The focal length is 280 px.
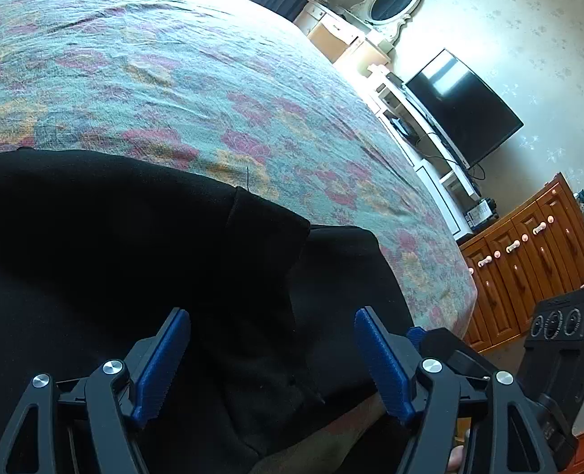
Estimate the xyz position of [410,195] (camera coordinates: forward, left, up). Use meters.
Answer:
(0.630, -0.295, 0.102)

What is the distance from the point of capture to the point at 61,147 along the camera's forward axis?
0.164 metres

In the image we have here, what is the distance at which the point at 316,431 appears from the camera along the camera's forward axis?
18.4 centimetres

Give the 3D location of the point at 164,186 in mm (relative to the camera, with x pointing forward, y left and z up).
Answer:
(115, 58, 24)

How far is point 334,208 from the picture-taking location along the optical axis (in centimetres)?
36.7

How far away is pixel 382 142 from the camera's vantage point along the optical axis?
2.446ft

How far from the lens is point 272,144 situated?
14.15 inches

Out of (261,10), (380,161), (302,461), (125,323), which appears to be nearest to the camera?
(125,323)

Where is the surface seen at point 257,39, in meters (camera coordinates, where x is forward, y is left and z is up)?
(0.648, 0.089, 0.577)

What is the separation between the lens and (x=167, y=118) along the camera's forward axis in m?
0.261

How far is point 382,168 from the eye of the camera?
1.933 feet

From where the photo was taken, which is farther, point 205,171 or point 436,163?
point 436,163

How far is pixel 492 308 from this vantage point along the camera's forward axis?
1.195m

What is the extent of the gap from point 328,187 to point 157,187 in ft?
0.980

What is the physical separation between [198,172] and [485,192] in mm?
2000

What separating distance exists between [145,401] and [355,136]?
0.631m

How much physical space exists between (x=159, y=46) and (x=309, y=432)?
55.7 centimetres

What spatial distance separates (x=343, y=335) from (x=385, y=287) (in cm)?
7.2

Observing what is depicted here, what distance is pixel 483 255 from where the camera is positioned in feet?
4.137

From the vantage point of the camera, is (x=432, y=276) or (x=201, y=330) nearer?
(x=201, y=330)

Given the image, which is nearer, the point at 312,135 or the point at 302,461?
the point at 302,461

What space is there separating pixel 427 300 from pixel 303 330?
1.031 ft

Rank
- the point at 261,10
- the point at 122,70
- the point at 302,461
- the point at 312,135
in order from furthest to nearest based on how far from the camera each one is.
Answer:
1. the point at 261,10
2. the point at 312,135
3. the point at 122,70
4. the point at 302,461
